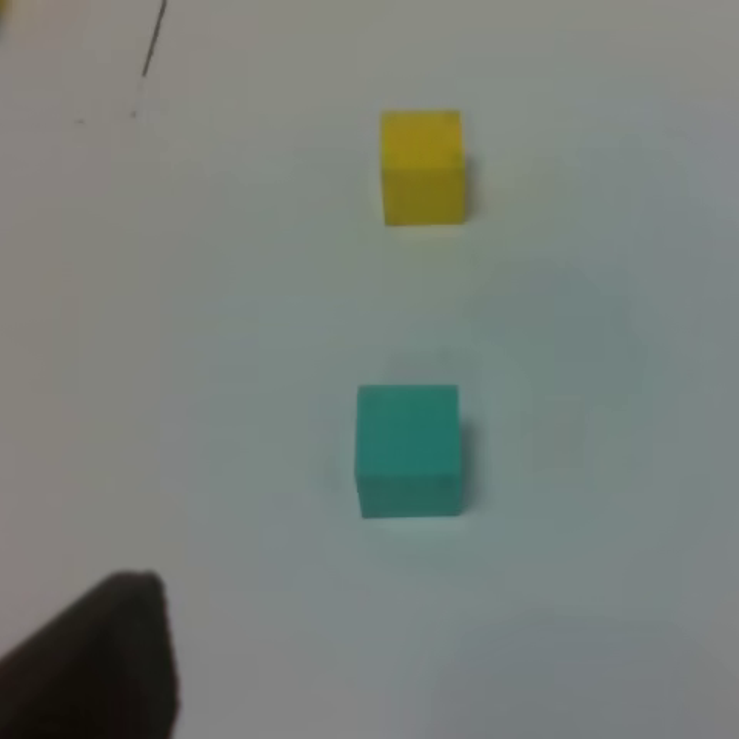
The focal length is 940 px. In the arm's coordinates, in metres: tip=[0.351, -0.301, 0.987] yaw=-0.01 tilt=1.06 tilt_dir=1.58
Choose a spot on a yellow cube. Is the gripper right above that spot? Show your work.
Yellow cube: at (424, 167)
Spot straight below the gripper: below the image
Offset right in the image ≈ -0.015 m
Offset up in the image ≈ 0.300 m
Image right, in the arm's axes = (cos(yaw), sin(yaw)) = (cos(-0.01), sin(-0.01)) = (1.000, -0.010)
Image up, in the arm's axes = (-sin(yaw), cos(yaw)) = (0.010, 1.000)
Move = offset right × image right + offset up × image up = -0.015 × (1.000, -0.010) + 0.300 × (0.010, 1.000) = (-0.012, 0.300) m
Goal = tip + move = (0.351, -0.301) + (-0.012, 0.300) = (0.339, -0.001) m
Distance to move = √((-0.012)² + 0.300²) = 0.300 m
Lined up (within 0.02 m)? 0.300 ≥ 0.02, so no
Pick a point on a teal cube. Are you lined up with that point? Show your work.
Teal cube: at (410, 450)
Spot straight below the gripper: below the image
Offset right in the image ≈ -0.019 m
Offset up in the image ≈ 0.146 m
Image right, in the arm's axes = (cos(yaw), sin(yaw)) = (cos(-0.01), sin(-0.01)) = (1.000, -0.010)
Image up, in the arm's axes = (-sin(yaw), cos(yaw)) = (0.010, 1.000)
Move = offset right × image right + offset up × image up = -0.019 × (1.000, -0.010) + 0.146 × (0.010, 1.000) = (-0.018, 0.146) m
Goal = tip + move = (0.351, -0.301) + (-0.018, 0.146) = (0.333, -0.155) m
Distance to move = √((-0.018)² + 0.146²) = 0.147 m
Lined up (within 0.02 m)? 0.147 ≥ 0.02, so no
